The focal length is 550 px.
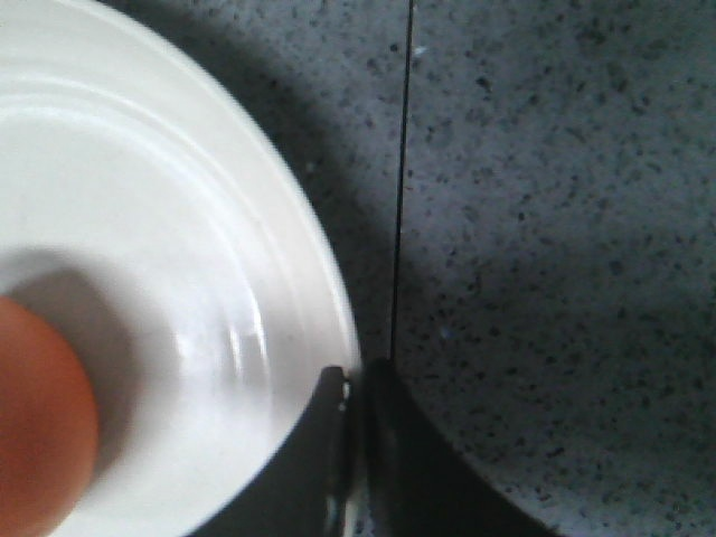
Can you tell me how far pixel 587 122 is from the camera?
0.445 feet

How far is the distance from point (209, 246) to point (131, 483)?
7.0 cm

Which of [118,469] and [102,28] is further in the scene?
[118,469]

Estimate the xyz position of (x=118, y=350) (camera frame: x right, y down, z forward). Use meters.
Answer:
(-0.064, 0.026, 0.150)

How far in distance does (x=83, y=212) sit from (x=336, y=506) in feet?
0.38

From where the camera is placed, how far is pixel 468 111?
0.459 feet

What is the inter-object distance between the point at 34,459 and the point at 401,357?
0.09 metres

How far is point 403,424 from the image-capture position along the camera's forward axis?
87mm

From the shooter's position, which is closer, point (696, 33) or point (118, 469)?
point (696, 33)

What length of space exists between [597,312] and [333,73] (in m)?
0.09

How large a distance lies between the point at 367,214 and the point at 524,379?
0.06 metres

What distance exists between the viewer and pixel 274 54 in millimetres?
146

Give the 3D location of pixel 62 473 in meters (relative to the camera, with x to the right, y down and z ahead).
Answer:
(-0.068, 0.050, 0.129)

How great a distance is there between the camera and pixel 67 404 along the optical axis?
0.13 metres

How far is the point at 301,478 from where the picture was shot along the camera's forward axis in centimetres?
7.4

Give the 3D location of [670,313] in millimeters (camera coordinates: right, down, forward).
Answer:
(77, 14, 136)

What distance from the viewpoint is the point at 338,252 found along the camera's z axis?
148mm

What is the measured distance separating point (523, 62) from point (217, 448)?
12.7cm

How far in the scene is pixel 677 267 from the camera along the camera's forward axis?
13.5 cm

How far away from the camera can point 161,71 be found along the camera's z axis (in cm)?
12.9
